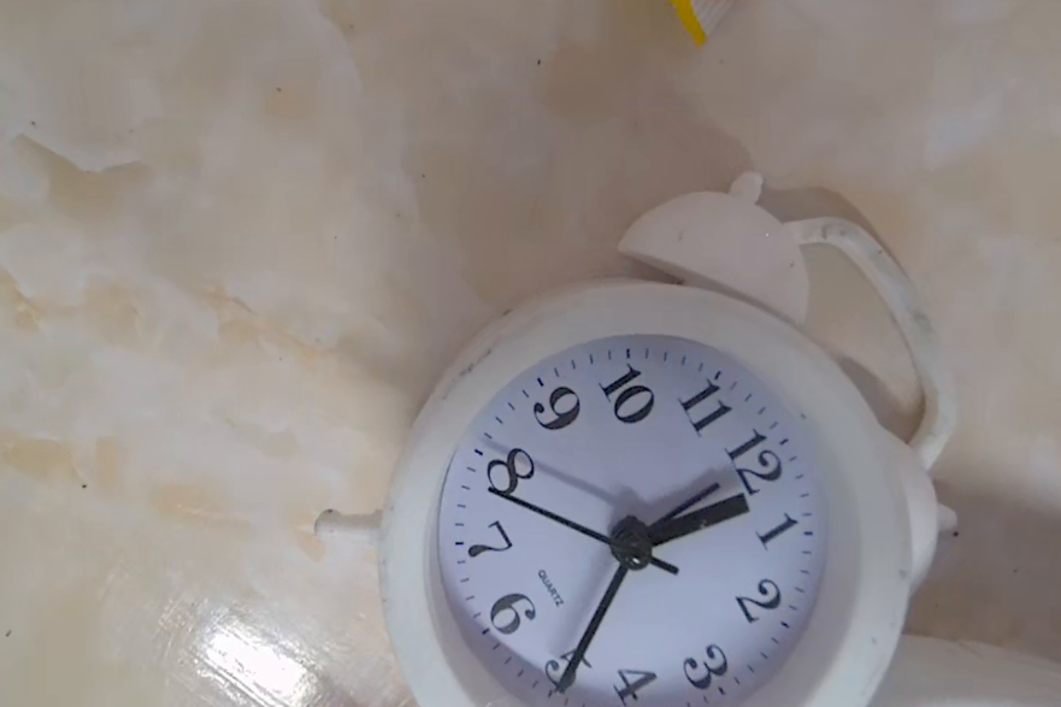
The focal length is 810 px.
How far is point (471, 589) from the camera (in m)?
0.141
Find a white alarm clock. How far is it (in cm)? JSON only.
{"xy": [659, 518], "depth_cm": 13.9}
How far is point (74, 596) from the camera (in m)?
0.176
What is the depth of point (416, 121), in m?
0.162
